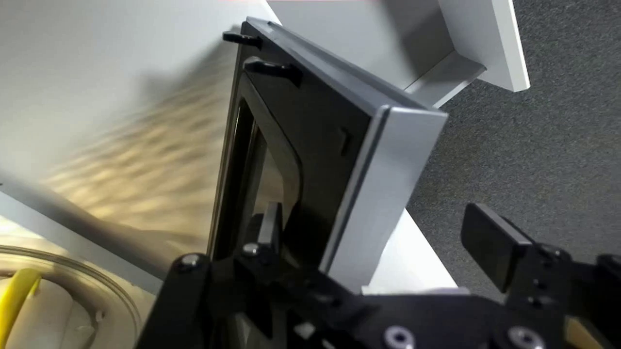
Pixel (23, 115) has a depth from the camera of 28.9cm.
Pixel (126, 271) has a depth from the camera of 36.6cm.
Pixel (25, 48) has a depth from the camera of 26.7cm.
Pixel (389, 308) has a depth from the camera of 8.2cm.
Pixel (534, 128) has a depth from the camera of 183.7cm.
